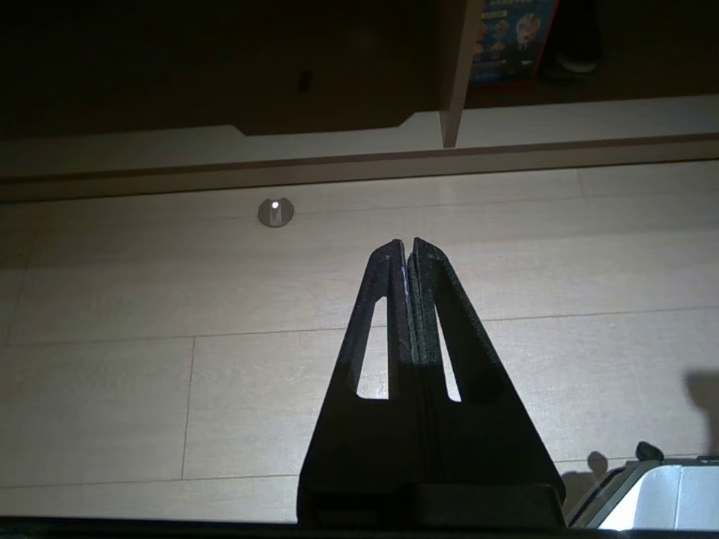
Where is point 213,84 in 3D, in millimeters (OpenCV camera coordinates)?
(-240, -305, 810)

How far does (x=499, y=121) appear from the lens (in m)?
0.754

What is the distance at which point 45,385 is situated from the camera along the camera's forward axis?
2.347 feet

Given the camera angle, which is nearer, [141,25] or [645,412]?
[645,412]

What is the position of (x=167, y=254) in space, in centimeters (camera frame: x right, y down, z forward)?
(-30.4, -2.3, 77.9)

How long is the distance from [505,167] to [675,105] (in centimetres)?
27.0

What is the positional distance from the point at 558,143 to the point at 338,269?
38.5cm

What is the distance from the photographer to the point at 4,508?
65.8cm

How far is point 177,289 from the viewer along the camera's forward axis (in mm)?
757

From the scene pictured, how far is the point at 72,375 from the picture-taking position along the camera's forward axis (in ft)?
2.356

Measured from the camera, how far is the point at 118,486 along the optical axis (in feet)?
2.161

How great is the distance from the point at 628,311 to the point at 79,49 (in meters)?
0.995

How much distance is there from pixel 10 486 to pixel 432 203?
2.403 feet

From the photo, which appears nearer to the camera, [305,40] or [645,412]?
[645,412]

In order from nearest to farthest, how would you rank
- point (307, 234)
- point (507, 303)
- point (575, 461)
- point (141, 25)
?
point (575, 461) → point (507, 303) → point (307, 234) → point (141, 25)

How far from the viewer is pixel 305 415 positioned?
679mm

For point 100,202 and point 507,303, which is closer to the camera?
point 507,303

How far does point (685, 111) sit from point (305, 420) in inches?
28.94

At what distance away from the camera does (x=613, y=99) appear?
75.7 cm

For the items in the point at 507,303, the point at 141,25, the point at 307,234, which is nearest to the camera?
the point at 507,303

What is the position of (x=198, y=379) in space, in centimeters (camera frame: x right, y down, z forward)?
(-23.1, 15.9, 70.5)

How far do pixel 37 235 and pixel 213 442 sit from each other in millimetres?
457

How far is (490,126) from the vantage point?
29.59 inches
